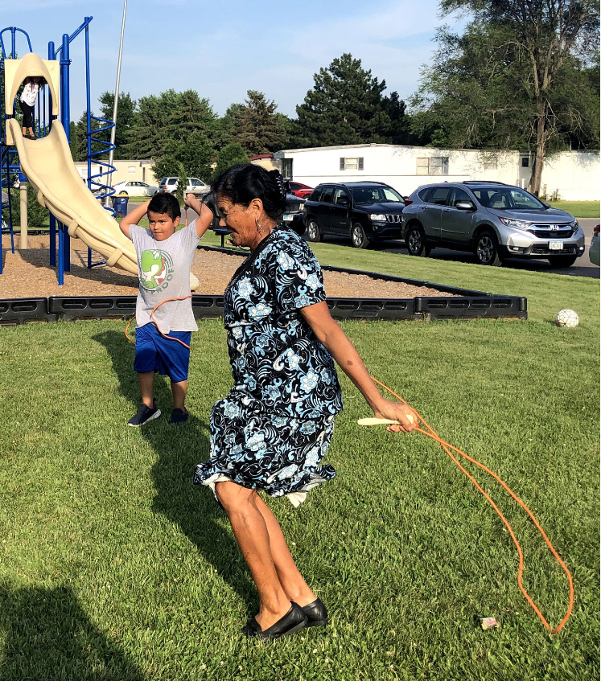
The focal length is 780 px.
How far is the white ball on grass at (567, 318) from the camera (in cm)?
968.0
